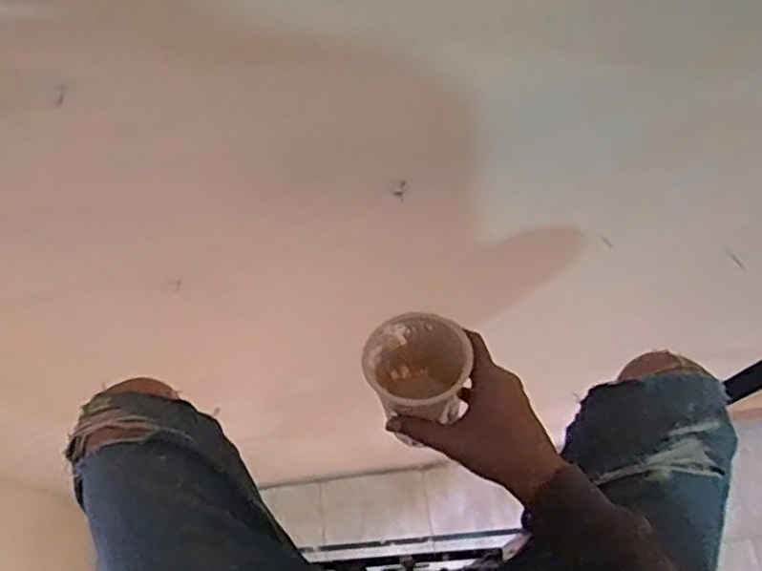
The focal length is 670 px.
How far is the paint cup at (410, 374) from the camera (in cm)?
60.8
